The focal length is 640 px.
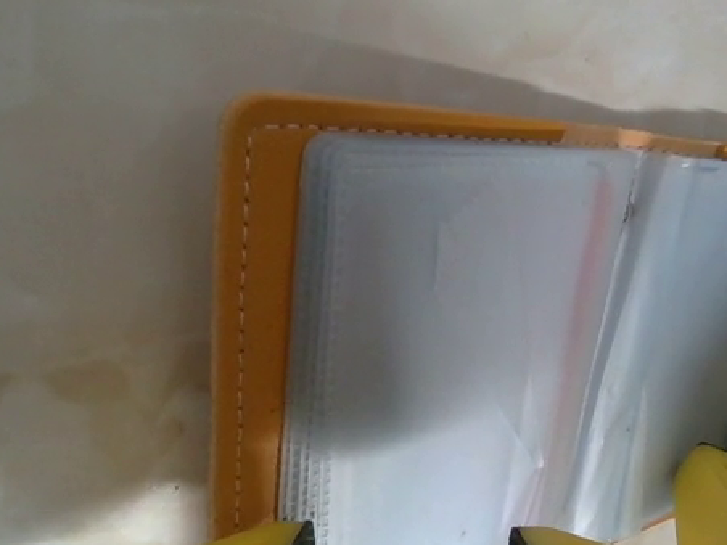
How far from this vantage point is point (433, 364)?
10.4 cm

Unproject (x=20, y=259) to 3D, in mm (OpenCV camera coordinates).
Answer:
(-43, -1, 82)

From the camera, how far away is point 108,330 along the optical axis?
0.295ft

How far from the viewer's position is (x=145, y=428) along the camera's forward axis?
0.10 m

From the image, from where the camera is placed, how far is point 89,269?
0.09m

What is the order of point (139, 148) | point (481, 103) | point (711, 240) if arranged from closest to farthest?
point (139, 148), point (481, 103), point (711, 240)

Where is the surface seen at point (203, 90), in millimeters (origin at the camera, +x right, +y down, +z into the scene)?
(-21, -24, 86)

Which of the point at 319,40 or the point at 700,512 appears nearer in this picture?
the point at 319,40

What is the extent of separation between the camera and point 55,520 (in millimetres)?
94

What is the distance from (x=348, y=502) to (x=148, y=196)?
58 mm

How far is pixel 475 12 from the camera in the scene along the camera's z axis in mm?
100

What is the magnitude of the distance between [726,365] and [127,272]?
13.7cm

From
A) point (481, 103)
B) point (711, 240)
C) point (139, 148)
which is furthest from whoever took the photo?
point (711, 240)

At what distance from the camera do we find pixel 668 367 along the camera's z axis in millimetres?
136

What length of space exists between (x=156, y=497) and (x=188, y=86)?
0.06 metres

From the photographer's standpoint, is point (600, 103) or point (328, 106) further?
point (600, 103)

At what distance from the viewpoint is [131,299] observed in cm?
9.0

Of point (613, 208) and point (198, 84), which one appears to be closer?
point (198, 84)

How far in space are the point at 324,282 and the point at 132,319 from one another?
27 mm

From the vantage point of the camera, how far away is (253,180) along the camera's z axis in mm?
88

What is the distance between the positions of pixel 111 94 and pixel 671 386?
12.6 cm

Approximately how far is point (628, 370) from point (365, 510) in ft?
0.21

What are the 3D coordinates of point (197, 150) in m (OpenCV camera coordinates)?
(-0.022, -0.016, 0.088)
